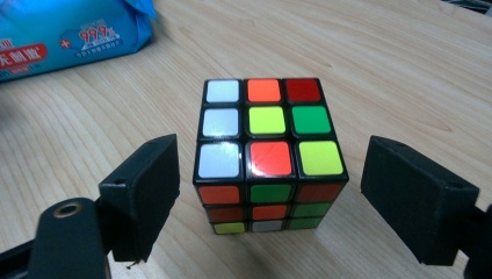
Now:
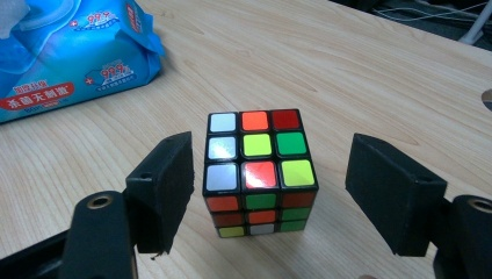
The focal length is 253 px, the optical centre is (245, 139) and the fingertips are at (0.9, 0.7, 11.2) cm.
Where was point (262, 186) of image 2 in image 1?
[273, 174]
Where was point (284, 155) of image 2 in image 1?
[302, 134]
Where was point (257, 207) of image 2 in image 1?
[263, 200]
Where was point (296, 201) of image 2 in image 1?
[315, 195]
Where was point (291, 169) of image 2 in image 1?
[312, 152]
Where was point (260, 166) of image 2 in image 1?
[270, 148]
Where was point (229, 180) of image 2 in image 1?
[229, 165]
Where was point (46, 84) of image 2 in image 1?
[12, 44]
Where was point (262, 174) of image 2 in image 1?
[273, 159]
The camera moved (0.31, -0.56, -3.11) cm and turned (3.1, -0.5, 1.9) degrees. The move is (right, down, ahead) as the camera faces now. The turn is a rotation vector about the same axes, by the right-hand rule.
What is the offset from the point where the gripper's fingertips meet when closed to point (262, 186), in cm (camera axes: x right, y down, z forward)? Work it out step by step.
In image 1: (273, 174)
Lens distortion: small
With the camera's turn undone = (273, 174) rotated by (-3.1, 0.5, -1.9) degrees = (277, 187)
Disparity in x = 277 - 262 = 15 px
Pixels from centre = 277 - 245 = 32 px
Depth = (focal length × move right - pixels from centre × move ahead) / disparity = (253 × 0.31 - 32 × (-3.11)) / 15 = (78.43 - (-99.52)) / 15 = 177.95 / 15 = 11.9 cm
Right of the camera = (x - centre x) × depth / focal length = (262 - 245) × 11.9 / 253 = 0.8 cm
Down from the camera = (y - centre y) × depth / focal length = (186 - 139) × 11.9 / 253 = 2.2 cm
From the fingertips = (right, down, depth) - fingertips = (0.8, 2.2, 11.9) - (0.9, 0.7, 11.2) = (-0.1, 1.5, 0.7) cm
Would closing now pinch that exact spot? maybe
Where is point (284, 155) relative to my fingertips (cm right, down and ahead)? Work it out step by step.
In image 1: (302, 134)
Lens distortion: small
With the camera's turn undone = (302, 134) rotated by (-3.1, 0.5, -1.9) degrees = (304, 146)
Disparity in x = 304 - 284 = 20 px
Pixels from centre = 304 - 245 = 59 px
Depth = (focal length × move right - pixels from centre × move ahead) / disparity = (253 × 0.31 - 59 × (-3.11)) / 20 = (78.43 - (-183.49)) / 20 = 261.92 / 20 = 13.1 cm
Right of the camera = (x - centre x) × depth / focal length = (284 - 245) × 13.1 / 253 = 2.0 cm
Down from the camera = (y - centre y) × depth / focal length = (155 - 139) × 13.1 / 253 = 0.8 cm
From the fingertips = (right, down, depth) - fingertips = (2.0, 0.8, 13.1) - (0.9, 0.7, 11.2) = (1.1, 0.1, 1.9) cm
Would closing now pinch that exact spot? no
